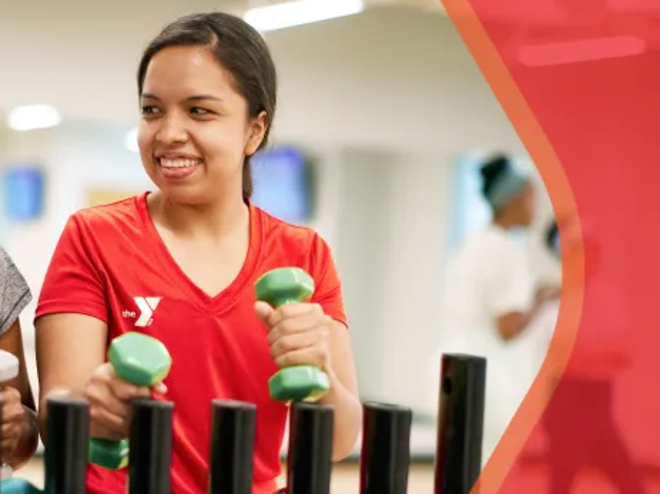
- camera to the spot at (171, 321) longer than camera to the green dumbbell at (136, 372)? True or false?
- True
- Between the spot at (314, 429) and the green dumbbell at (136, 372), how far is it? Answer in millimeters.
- 208 millimeters
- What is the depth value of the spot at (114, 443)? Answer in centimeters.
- 212.4 centimeters
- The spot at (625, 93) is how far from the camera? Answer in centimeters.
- 313.1 centimeters
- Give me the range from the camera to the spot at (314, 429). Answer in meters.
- 2.043 meters
